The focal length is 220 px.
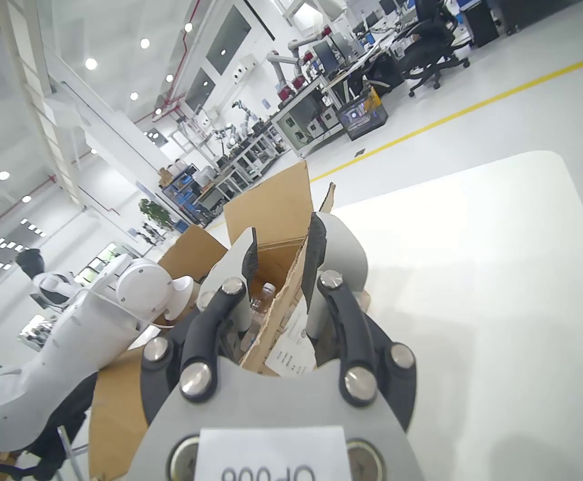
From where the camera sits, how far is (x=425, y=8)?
2.04 m

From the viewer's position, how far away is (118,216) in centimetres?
612.9

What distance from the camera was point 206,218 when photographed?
5.56 m

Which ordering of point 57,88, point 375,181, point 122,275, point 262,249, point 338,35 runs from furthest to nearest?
point 57,88 → point 338,35 → point 375,181 → point 262,249 → point 122,275

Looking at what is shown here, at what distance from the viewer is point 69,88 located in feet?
12.40

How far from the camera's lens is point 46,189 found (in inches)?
213.03

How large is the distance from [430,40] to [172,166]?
18.555ft

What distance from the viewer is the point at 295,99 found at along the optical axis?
3202mm

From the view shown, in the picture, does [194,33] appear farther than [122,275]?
Yes

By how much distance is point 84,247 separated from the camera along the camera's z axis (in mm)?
5559

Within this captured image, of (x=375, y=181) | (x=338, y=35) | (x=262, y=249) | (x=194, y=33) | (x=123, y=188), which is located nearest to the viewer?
(x=262, y=249)

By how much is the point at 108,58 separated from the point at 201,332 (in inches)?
266.04

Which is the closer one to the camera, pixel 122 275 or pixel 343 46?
pixel 122 275

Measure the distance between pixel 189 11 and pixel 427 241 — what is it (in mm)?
7111

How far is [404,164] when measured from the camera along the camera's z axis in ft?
5.58

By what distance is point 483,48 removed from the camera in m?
2.13

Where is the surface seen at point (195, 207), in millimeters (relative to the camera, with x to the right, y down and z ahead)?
(-2270, -685, 5609)

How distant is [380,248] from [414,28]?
302.5cm

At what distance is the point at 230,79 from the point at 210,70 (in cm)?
70.5

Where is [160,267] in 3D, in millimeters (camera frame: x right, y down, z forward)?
(-194, 52, 341)

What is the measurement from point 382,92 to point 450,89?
1.47m

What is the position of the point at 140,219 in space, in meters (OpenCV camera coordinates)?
(-4.164, -0.437, 6.307)

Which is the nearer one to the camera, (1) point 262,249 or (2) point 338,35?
(1) point 262,249
